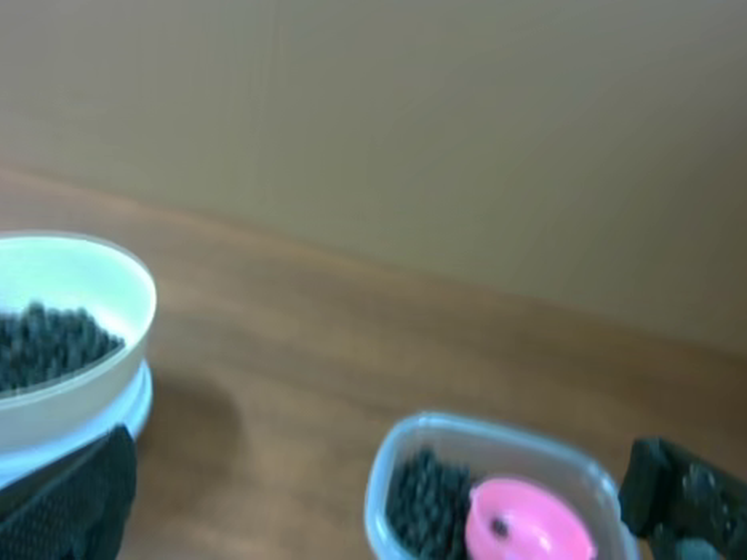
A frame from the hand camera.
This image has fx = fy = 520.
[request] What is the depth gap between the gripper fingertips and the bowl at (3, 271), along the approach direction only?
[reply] About 27.2 centimeters along the axis.
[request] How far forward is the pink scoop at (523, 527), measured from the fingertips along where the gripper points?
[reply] The pink scoop at (523, 527) is 16.9 centimeters ahead.
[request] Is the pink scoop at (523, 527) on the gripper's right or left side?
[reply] For the pink scoop at (523, 527), it's right.
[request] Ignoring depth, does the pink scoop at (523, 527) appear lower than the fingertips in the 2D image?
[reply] Yes.
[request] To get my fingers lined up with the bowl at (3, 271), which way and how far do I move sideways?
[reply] 28.6 centimeters left, approximately.
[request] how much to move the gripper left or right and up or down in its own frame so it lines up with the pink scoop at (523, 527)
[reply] You'd move 8.9 centimeters right and 22.5 centimeters down.
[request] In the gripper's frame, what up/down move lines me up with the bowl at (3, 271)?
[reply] Shift 8.7 centimeters down.
